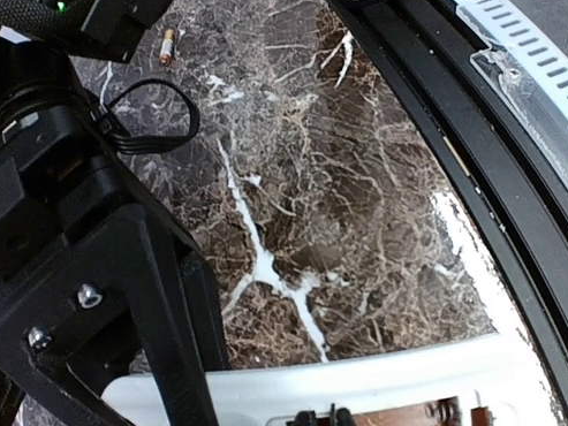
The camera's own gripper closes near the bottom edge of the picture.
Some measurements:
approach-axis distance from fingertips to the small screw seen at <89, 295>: 0.8 cm
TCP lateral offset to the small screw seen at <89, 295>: 5.9 cm to the left
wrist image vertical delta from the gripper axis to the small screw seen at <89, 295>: 3.3 cm up
